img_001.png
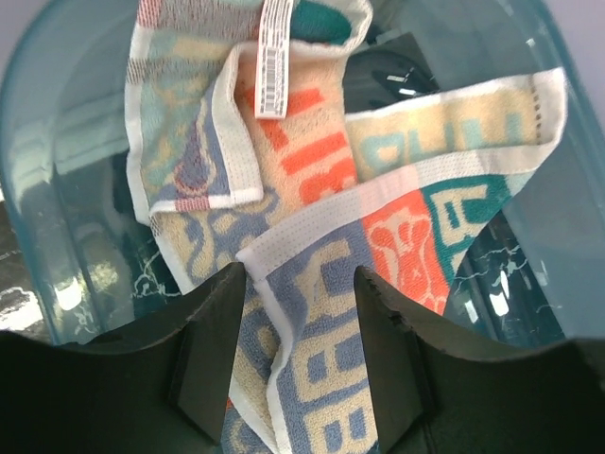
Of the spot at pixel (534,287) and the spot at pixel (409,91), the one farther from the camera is the spot at pixel (534,287).
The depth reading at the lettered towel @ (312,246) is 16.7 centimeters.
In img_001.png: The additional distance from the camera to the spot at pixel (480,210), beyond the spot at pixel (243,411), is 5.0 centimeters.
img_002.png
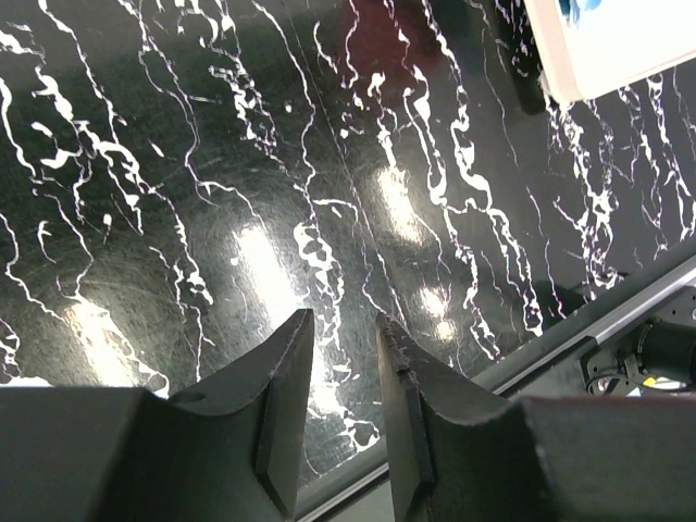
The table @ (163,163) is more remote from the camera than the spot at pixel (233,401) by 23.4 centimeters.
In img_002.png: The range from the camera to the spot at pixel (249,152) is 32.2 centimeters.
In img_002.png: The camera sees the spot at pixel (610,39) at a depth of 41.5 centimeters.
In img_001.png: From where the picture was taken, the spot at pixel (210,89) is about 17.5 centimeters away.
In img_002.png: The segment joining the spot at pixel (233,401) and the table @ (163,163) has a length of 27.7 centimeters.
